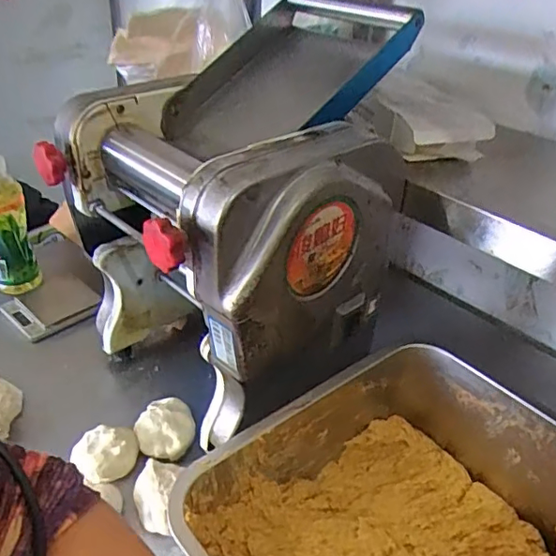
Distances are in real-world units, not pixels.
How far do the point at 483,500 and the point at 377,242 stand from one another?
30.2 centimetres

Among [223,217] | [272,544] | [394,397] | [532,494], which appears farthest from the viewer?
[394,397]

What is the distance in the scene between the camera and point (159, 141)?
56.6cm

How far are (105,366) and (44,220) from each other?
61.2cm

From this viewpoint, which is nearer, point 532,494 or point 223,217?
point 223,217

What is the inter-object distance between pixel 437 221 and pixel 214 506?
0.382 metres

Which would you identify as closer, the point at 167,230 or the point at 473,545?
the point at 167,230

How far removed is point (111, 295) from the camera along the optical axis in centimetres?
70.7

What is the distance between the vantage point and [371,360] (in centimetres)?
58.3

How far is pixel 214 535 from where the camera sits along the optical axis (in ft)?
1.536

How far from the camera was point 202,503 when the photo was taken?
0.464 meters

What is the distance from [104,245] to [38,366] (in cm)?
22.1

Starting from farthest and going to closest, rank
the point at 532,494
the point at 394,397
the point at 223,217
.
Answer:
1. the point at 394,397
2. the point at 532,494
3. the point at 223,217

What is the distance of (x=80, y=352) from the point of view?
29.83 inches

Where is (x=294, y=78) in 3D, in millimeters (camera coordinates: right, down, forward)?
(21, -248, 689)

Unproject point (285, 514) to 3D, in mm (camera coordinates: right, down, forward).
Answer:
(7, 223, 519)

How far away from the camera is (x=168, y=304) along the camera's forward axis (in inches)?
30.47

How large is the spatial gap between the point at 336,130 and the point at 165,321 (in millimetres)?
387

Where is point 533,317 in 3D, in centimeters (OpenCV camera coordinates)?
(39.8, 6.2, 87.3)

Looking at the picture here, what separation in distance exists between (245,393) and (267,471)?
8.6 centimetres

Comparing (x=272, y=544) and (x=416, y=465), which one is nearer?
(x=272, y=544)

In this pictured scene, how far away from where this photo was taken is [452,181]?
0.629m

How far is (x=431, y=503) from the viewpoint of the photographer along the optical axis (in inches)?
22.70
